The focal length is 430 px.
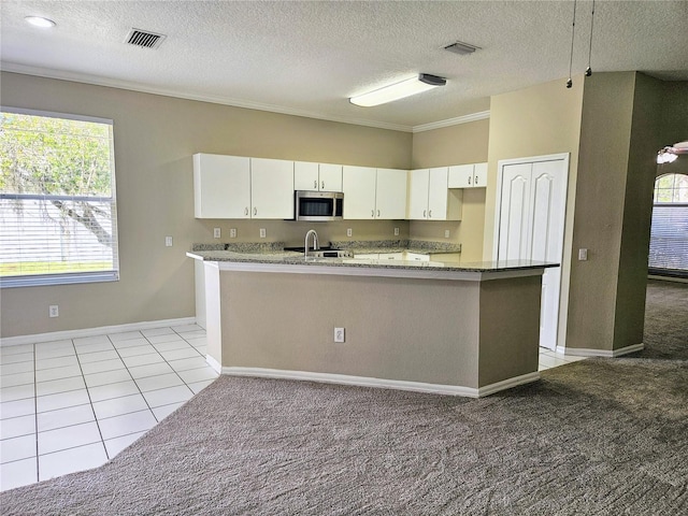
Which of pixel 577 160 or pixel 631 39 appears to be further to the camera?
pixel 577 160

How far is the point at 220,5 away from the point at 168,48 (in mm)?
1021

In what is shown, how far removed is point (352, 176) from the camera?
19.7ft

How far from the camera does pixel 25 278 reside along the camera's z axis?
439 centimetres

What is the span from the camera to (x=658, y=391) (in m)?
3.43

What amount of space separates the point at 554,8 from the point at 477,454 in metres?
2.80

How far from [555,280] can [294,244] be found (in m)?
3.27

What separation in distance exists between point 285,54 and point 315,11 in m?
0.87

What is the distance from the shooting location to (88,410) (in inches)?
118

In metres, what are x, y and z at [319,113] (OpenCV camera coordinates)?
(-0.33, -1.97, 5.90)

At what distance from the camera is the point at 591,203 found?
4227mm

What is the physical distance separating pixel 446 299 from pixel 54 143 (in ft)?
13.6

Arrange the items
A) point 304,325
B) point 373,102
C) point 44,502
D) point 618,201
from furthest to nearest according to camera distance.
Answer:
point 373,102
point 618,201
point 304,325
point 44,502

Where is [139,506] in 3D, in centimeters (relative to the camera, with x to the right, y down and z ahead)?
(-94, 114, 199)

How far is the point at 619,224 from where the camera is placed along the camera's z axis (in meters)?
4.17

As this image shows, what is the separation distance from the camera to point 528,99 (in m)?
4.58

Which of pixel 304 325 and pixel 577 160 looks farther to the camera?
pixel 577 160

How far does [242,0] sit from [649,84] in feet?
12.7

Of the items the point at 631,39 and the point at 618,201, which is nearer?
the point at 631,39

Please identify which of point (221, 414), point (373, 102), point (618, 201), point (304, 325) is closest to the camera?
point (221, 414)

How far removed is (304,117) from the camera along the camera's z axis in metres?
5.88

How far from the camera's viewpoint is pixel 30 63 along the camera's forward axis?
4086 millimetres

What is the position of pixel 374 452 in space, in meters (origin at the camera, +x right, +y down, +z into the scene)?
(0.18, 1.11, 2.49)
